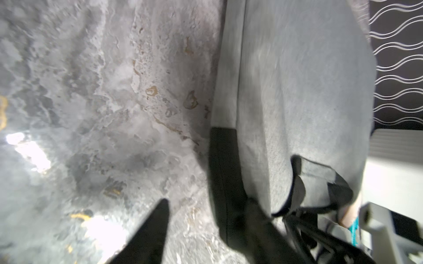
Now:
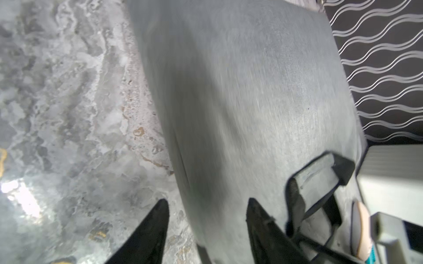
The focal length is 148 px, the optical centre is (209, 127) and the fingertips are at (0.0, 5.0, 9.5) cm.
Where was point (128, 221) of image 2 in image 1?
[141, 181]
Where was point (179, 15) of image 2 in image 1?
out of view
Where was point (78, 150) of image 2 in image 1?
[87, 105]
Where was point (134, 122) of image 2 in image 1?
[146, 79]
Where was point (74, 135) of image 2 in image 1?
[80, 88]
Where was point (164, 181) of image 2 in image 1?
[177, 146]
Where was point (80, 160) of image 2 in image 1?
[89, 116]
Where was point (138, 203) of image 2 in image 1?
[152, 165]
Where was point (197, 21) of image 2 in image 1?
out of view
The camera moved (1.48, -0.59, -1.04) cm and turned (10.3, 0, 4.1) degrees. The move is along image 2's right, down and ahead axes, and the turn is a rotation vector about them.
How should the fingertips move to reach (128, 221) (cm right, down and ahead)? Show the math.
In image 1: (141, 181)
Lens distortion: small
Corrected for the turn = (141, 181) rotated by (-10.3, 0, -4.1) degrees = (140, 219)
Parallax in x = 140 - 128 = 12 px
Pixels from centre = 140 - 209 = -69 px
Depth = (focal length · move right - pixels from centre · move ahead) / parallax = (148 · 1.48 - (-69) · (-1.04)) / 12 = (219.04 - 71.76) / 12 = 147.28 / 12 = 12.3 cm
Right of the camera ≈ -6.8 cm
Down from the camera ≈ 7.4 cm
Offset = (right, down, depth) - fingertips = (-6.8, 7.4, 12.3) - (0.0, 5.0, 9.5) = (-6.8, 2.4, 2.8) cm
Between the fingers? no
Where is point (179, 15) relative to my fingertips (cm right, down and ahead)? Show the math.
In image 1: out of view, so can't triangulate
Depth ≈ 13.5 cm
Right of the camera ≈ -2.8 cm
Down from the camera ≈ -9.6 cm
Offset = (right, down, depth) - fingertips = (-2.8, -9.6, 13.5) - (0.0, 5.0, 9.5) = (-2.8, -14.6, 4.0) cm
Between the fingers? no
